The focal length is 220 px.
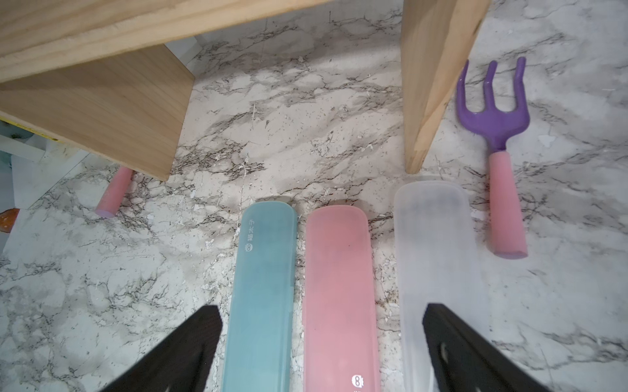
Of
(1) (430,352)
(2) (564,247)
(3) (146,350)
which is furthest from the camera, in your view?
(3) (146,350)

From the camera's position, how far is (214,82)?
405mm

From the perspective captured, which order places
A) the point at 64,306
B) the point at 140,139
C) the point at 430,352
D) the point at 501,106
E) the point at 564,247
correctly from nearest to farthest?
the point at 430,352 → the point at 564,247 → the point at 501,106 → the point at 140,139 → the point at 64,306

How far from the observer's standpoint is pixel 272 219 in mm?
283

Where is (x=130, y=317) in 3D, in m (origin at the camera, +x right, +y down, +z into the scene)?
(-0.265, 0.163, 0.313)

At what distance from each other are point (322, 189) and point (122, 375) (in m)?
0.247

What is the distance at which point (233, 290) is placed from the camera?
27.1cm

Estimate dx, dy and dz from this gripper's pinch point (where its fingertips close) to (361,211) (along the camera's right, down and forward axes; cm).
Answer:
(4.9, -3.3, 16.0)

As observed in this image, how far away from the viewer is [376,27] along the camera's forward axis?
345mm

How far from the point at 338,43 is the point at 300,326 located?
0.390m

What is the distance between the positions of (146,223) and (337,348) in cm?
33.8

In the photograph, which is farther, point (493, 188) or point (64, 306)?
point (64, 306)

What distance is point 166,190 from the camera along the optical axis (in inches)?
14.28

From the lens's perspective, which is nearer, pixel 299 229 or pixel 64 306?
pixel 299 229

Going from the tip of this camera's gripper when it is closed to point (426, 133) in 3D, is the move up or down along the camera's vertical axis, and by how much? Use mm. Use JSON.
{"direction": "up", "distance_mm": 100}

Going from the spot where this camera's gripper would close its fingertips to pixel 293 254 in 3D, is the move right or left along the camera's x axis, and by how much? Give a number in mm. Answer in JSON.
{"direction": "left", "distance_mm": 32}

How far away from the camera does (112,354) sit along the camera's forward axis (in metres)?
0.304

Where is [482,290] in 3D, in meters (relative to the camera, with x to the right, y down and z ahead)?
(0.163, 0.087, 0.214)

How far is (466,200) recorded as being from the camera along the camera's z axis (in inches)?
9.07

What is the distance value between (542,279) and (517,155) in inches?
4.79

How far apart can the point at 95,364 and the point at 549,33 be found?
72.6 cm

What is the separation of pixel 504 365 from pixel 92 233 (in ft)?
1.774

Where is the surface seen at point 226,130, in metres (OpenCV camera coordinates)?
(-0.147, -0.100, 0.365)

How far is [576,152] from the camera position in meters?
0.230

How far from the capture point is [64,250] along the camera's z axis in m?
0.383

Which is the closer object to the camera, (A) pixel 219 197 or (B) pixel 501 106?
(B) pixel 501 106

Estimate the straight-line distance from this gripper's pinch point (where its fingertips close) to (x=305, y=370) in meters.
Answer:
0.181
